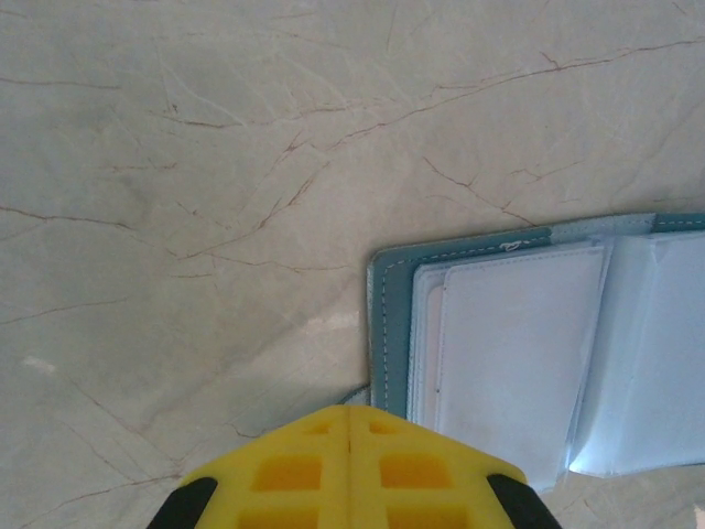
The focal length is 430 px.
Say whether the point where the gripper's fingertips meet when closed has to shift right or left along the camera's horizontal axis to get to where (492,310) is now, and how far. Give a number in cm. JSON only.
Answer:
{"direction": "right", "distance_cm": 4.1}

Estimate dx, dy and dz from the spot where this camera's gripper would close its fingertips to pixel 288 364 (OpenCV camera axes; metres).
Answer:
(-0.016, -0.009, 0.022)

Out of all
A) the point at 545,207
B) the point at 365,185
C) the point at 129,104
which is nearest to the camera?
the point at 129,104

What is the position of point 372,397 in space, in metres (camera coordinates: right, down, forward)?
(0.008, 0.038, 0.125)

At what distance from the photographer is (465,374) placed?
0.13 meters

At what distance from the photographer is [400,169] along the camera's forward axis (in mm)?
108

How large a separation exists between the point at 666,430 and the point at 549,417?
0.05 meters

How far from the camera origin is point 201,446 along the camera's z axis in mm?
113

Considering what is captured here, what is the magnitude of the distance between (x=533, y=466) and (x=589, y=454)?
0.093 ft

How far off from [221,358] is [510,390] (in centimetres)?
8.8

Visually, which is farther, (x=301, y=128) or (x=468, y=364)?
(x=468, y=364)

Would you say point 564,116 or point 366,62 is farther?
point 564,116

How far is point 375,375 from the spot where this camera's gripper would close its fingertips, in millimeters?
31

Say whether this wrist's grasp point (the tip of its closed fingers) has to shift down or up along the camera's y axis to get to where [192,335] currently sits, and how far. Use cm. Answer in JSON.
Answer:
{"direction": "up", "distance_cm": 1.9}

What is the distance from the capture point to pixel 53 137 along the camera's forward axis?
81 millimetres

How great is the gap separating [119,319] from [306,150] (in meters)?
0.06

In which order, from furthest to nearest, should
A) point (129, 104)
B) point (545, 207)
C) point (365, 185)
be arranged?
1. point (545, 207)
2. point (365, 185)
3. point (129, 104)

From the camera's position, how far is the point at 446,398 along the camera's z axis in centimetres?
12.7

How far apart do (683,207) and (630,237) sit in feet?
0.12

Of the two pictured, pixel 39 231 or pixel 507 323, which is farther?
pixel 507 323

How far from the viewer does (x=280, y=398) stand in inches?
4.61

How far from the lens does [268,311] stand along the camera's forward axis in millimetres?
108

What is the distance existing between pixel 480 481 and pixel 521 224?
0.281 feet

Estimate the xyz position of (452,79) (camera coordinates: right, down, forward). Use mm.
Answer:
(26, -46, 106)

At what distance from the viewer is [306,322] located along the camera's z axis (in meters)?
0.11

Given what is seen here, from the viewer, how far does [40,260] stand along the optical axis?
0.283 feet

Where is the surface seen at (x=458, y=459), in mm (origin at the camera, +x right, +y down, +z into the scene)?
(18, 30, 68)
